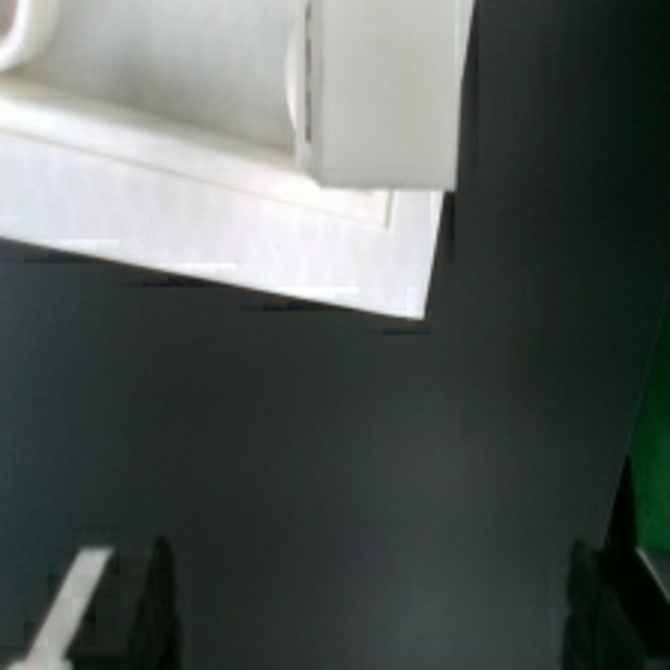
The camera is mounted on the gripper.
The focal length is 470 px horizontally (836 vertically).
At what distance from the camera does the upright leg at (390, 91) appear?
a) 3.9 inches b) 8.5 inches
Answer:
a)
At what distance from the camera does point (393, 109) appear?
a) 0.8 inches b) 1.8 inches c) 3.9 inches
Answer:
c)
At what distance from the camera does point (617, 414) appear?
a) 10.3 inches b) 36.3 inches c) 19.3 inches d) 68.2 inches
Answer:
a)
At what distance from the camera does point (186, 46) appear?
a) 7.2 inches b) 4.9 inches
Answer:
a)
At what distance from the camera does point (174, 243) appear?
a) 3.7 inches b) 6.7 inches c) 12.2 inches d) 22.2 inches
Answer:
b)
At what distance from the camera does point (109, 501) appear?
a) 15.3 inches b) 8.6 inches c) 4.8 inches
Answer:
b)
